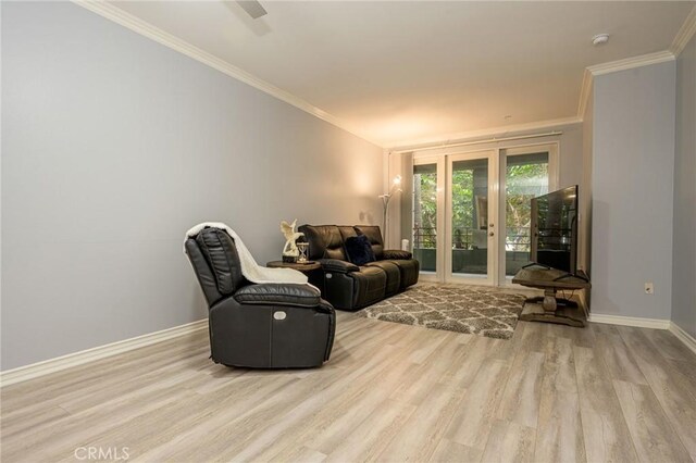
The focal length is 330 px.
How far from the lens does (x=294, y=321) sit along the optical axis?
85.8 inches

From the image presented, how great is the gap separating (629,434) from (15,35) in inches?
156

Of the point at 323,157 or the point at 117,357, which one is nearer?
the point at 117,357

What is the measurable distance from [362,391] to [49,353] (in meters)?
2.05

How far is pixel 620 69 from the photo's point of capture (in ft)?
10.9

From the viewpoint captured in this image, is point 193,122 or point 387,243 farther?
point 387,243

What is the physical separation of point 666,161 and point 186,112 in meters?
4.45

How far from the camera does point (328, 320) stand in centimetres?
225

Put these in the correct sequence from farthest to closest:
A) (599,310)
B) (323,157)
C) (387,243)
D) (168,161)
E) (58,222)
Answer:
(387,243) > (323,157) > (599,310) > (168,161) > (58,222)

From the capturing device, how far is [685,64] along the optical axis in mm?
2861

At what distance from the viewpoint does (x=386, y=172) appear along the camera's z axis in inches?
257

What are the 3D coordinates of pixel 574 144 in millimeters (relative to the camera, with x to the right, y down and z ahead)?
(3390, -1309, 4988)

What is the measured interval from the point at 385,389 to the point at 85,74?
2933 millimetres

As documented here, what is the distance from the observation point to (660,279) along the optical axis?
3145 mm

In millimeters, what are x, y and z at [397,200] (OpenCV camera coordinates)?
(954, -598, 6434)

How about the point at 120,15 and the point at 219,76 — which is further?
the point at 219,76

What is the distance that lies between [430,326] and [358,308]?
0.91 m

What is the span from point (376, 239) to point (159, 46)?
3.71 meters

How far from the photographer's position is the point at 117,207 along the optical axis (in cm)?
252

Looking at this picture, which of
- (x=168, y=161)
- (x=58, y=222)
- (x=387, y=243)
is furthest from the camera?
(x=387, y=243)

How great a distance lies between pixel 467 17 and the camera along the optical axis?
2582 millimetres

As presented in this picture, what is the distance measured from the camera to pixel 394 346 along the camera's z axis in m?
2.70

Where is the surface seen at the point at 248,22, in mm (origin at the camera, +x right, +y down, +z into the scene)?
(-790, -1662, 2648)
